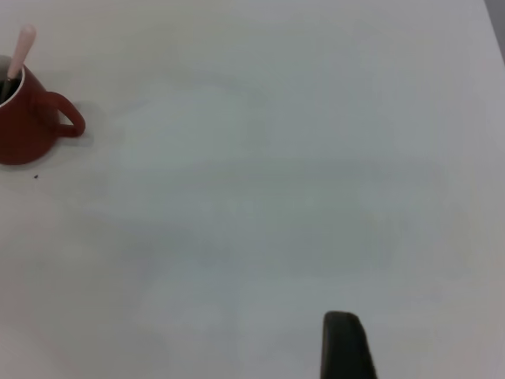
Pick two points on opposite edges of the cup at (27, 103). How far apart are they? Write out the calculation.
Actual size ≈ 10.1 cm
Opposite edges: (27, 68), (27, 162)
Apparent size = 162 - 68 = 94 px
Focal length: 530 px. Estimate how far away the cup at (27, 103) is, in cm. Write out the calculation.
Distance from the camera = focal length * actual size / apparent size = 530 * 10.1 / 94 = 56.9 cm
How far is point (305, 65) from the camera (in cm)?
63.0
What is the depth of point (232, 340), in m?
0.47
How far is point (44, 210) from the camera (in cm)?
54.8
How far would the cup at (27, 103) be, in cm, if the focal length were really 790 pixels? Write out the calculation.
Distance from the camera = focal length * actual size / apparent size = 790 * 10.1 / 94 = 84.9 cm
